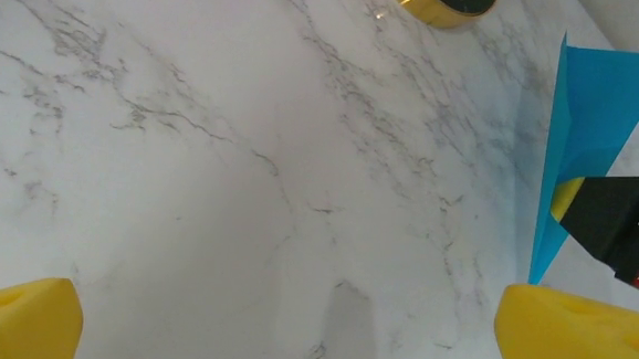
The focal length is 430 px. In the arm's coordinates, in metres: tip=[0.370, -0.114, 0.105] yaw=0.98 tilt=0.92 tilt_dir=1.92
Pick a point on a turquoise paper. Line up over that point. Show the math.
Turquoise paper: pixel (596, 101)
Where the gripper would land: (142, 280)
Error right in the image: about 0.288 m
Error up in the image: about 0.118 m
Image right, in the arm's axes = (cos(yaw), sin(yaw)) = (cos(0.98), sin(0.98)) = (0.557, 0.830)
Image up, in the arm's axes = (-sin(yaw), cos(yaw)) = (-0.830, 0.557)
Move = error right * image right + error up * image up = 0.288 * (0.557, 0.830) + 0.118 * (-0.830, 0.557) = (0.062, 0.305) m
Goal = tip + move = (0.370, -0.114) + (0.062, 0.305) = (0.432, 0.191) m
Length of the move = sqrt(0.062^2 + 0.305^2) = 0.311 m
Already lined up (within 0.02 m)? 0.311 >= 0.02, so no
